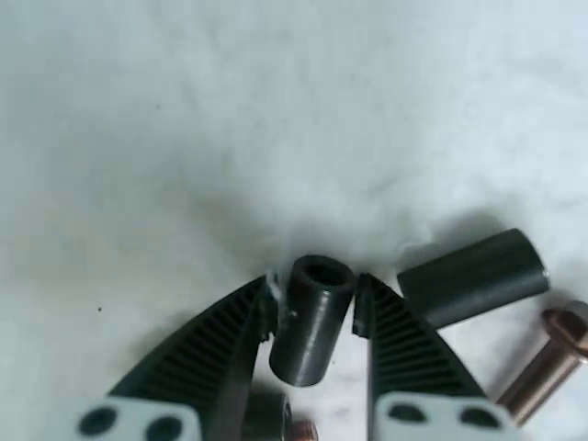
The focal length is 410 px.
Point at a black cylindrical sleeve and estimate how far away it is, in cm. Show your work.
Pixel: (311, 322)
Edge pixels: (286, 382), (331, 258)
Size in pixels = sqrt((331 - 286)^2 + (382 - 258)^2) = 132 px
Actual size ≈ 3.9 cm
Distance from the camera = focal length * actual size / size in pixels = 410 * 3.9 / 132 = 12.1 cm
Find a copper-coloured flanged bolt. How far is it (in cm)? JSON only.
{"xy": [542, 363], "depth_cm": 12.1}
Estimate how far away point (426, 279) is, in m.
0.11
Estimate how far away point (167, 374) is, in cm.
9.0
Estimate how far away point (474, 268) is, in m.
0.11
